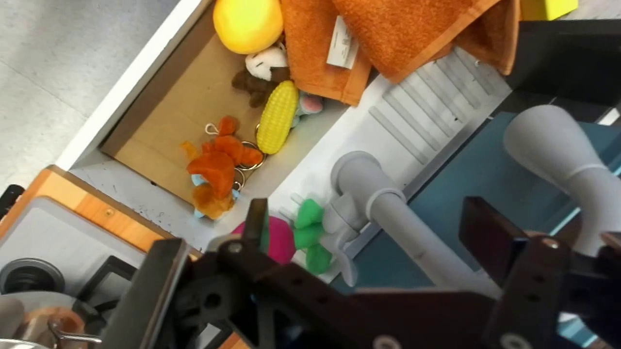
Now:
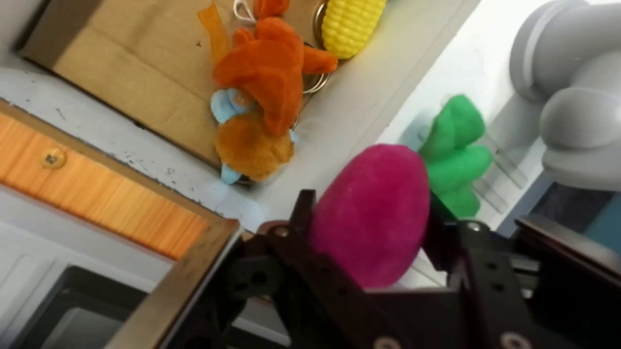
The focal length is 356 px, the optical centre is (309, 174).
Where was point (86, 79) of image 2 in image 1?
[129, 162]
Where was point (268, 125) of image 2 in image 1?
[214, 193]
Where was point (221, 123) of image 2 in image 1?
[195, 186]
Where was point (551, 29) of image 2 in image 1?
[346, 167]
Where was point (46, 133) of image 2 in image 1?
[108, 202]
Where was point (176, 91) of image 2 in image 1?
[173, 167]
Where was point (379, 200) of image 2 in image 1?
hidden
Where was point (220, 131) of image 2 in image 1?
[192, 191]
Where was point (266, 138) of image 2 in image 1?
[215, 198]
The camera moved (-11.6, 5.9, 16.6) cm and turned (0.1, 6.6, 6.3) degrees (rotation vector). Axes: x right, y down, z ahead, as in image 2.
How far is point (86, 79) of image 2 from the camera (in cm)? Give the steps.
In image 1: (129, 162)
Lens distortion: small
With the camera's turn undone = (129, 162) rotated by (-0.1, -6.6, -6.3) degrees = (74, 185)
Parallax in y = 185 − 79 = 106 px
Pixels from centre = 185 − 174 = 11 px
Depth = (focal length × move down − pixels from centre × move ahead) ÷ parallax = (356 × 5.9 − 11 × 16.6) ÷ 106 = (2100.4 − 182.6) ÷ 106 = 1917.8 ÷ 106 = 18.1 cm
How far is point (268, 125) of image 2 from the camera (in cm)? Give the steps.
In image 1: (214, 193)
Lens distortion: small
With the camera's turn undone = (214, 193) rotated by (-0.1, -6.6, -6.3) degrees = (171, 207)
Parallax in x = 171 − 268 = -97 px
Pixels from centre = 171 − 309 = -138 px
Depth = (focal length × move right − pixels from centre × move ahead) ÷ parallax = (356 × (-11.6) − (-138) × 16.6) ÷ (-97) = (-4129.6 − (-2290.8)) ÷ (-97) = -1838.8 ÷ (-97) = 19.0 cm
